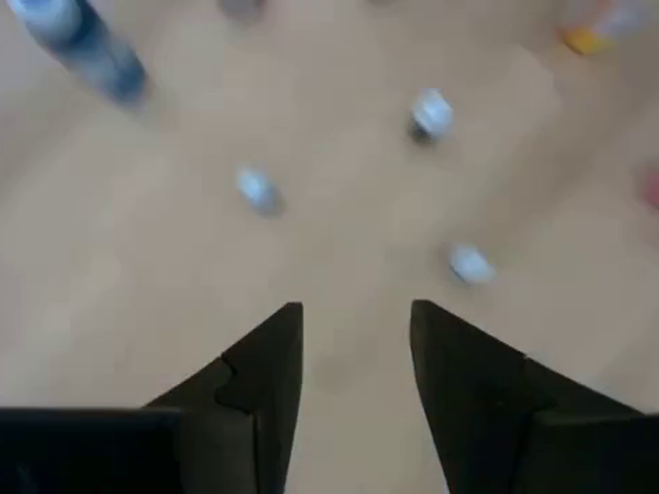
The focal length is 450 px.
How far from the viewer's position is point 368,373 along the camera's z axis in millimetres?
289

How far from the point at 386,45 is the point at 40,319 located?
11.73 inches

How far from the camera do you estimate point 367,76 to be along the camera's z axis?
305 mm

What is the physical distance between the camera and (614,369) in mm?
292

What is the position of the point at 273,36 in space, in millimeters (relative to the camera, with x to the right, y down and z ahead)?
(-39, -145, 306)

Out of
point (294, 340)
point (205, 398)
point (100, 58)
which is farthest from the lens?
point (100, 58)

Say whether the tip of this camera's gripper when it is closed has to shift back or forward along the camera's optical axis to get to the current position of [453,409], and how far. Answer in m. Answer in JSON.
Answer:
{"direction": "back", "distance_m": 0.029}

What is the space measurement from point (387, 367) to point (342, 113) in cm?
17.2

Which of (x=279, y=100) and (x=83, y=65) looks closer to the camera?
(x=83, y=65)

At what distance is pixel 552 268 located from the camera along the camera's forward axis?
0.296 meters

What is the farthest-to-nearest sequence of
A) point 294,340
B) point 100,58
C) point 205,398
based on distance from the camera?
point 100,58 → point 294,340 → point 205,398

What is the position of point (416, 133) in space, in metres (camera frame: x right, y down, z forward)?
(0.058, -0.076, 0.302)

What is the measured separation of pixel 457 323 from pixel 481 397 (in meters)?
0.028

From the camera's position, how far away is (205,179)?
0.298m

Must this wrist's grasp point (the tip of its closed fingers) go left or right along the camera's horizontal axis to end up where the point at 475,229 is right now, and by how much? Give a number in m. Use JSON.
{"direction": "right", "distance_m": 0.090}

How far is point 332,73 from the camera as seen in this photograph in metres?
0.305

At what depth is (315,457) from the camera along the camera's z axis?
0.284 m

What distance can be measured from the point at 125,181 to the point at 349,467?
9.45 inches

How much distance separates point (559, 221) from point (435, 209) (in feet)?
0.271

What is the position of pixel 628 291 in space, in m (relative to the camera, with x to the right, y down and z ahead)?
(0.196, 0.029, 0.296)

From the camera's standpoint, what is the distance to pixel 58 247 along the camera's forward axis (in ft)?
0.958

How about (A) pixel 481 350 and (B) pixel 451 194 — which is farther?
(B) pixel 451 194

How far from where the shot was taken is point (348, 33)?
1.008 ft

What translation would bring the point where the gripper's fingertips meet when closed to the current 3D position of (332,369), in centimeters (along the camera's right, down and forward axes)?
(-0.5, 6.0, 17.9)

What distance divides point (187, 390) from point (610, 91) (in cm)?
34.5

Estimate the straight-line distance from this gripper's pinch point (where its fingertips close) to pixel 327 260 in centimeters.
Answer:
18.6

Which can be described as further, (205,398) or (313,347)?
(313,347)
